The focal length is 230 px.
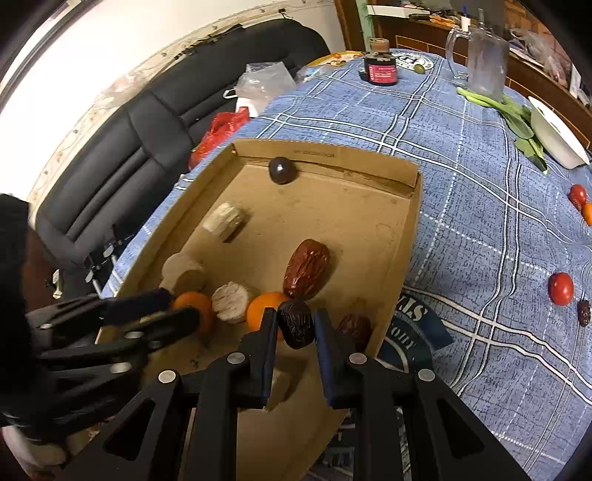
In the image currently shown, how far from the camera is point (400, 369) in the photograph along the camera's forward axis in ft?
0.419

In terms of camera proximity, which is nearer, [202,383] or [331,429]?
[202,383]

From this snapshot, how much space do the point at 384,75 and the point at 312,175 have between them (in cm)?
26.3

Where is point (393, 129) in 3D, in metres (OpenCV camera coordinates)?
(0.122, -0.151, 0.224)

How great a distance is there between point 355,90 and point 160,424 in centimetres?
42.2

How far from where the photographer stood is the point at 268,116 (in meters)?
0.289

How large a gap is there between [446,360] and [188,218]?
0.263 metres

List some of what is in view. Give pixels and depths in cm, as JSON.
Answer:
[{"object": "tabletop", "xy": [463, 222], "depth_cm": 16.0}, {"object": "dark date", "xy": [296, 324], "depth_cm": 11.1}]

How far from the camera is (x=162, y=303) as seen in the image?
0.503 ft

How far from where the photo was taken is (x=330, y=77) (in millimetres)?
319

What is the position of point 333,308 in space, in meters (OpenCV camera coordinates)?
(0.029, 0.037, 0.156)

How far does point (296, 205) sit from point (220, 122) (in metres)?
0.554

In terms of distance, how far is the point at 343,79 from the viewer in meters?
0.309

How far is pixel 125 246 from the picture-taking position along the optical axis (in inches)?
29.62

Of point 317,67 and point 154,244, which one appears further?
point 317,67

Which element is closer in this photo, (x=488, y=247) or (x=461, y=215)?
(x=488, y=247)

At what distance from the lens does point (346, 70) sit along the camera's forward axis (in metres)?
0.326

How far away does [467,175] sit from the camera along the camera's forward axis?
17.4cm
